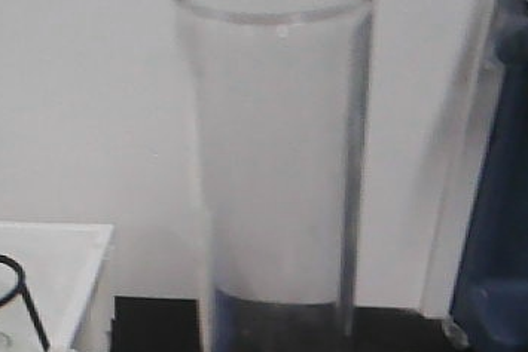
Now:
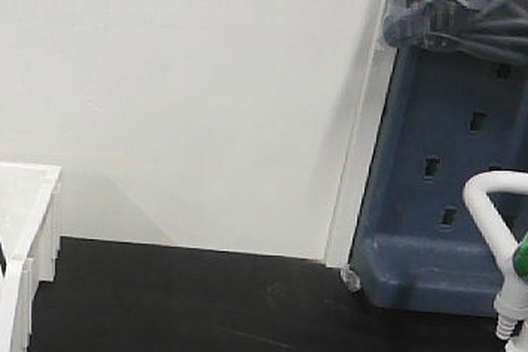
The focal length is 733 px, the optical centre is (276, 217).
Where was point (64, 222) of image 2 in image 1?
[120, 281]
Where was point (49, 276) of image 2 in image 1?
[104, 351]
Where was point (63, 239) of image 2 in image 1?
[119, 301]
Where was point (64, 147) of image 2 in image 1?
[117, 196]
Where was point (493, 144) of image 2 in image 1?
out of view
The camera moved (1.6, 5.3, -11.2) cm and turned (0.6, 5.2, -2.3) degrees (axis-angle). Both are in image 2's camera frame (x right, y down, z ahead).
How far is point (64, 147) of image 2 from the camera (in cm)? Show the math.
In image 1: (117, 196)
Lens distortion: small
With the camera's turn undone = (117, 196) rotated by (-0.6, -5.2, 2.3) degrees = (47, 195)
Shift in y = 195 - 147 = 48 px
Pixels from centre = 195 - 217 = -22 px
Depth = (focal length · move down - pixels from centre · move ahead) / shift = (733 · 5.3 - (-22) · (-11.2)) / 48 = (3884.9 - 246.4) / 48 = 3638.5 / 48 = 75.8 cm
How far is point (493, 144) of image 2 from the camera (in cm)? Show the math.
In image 1: out of view, so can't triangulate
Depth ≈ 75.2 cm
